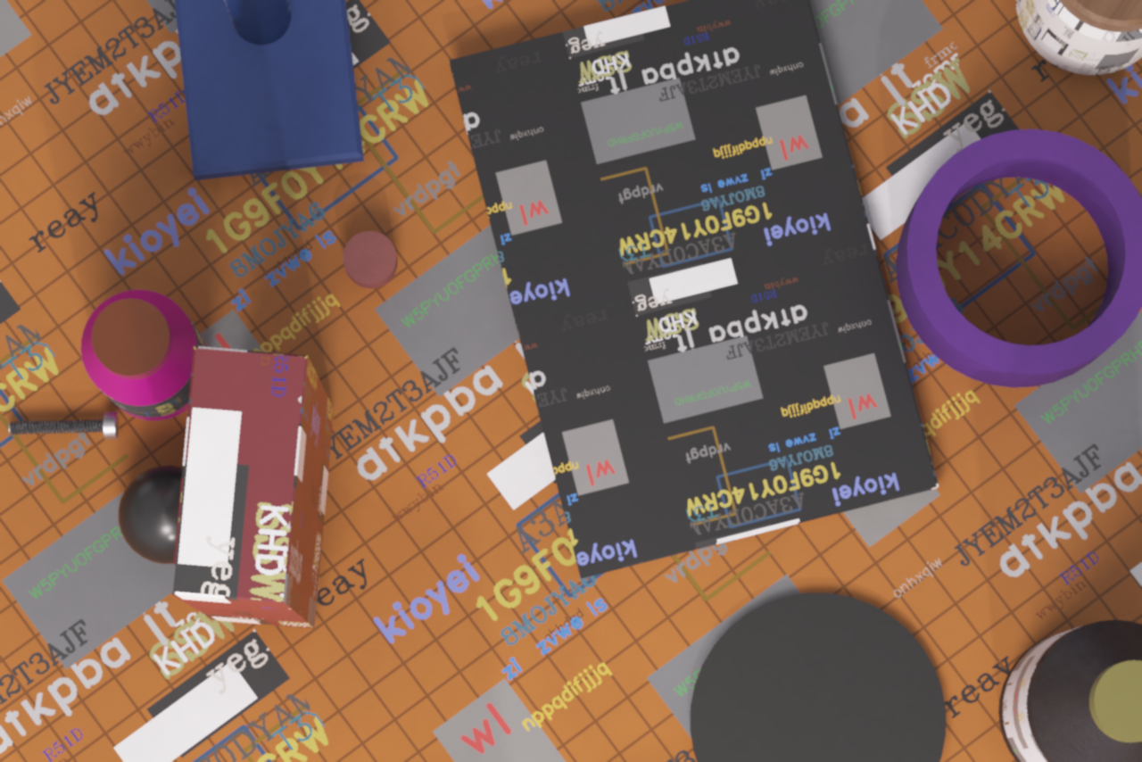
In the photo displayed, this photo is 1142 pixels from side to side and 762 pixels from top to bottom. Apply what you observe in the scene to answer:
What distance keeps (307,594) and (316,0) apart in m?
0.252

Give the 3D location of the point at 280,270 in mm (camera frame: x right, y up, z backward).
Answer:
(-120, 45, -1616)

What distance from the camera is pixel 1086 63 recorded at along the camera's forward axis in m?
1.601

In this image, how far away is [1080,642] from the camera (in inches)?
58.58

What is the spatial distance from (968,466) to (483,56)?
261mm

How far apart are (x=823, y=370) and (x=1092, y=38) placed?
0.174 metres

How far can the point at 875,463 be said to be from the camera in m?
1.598

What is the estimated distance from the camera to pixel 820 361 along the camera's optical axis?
1602 mm

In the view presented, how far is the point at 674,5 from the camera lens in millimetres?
1618

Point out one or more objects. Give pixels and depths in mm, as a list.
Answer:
- bottle [141, 353]: 1513 mm

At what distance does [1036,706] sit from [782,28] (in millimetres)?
310

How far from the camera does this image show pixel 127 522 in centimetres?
157.2

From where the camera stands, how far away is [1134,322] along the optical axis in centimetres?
161.7

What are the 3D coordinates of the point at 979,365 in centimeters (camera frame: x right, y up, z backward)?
(16.3, 0.6, -157.3)

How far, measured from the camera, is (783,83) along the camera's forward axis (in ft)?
5.298
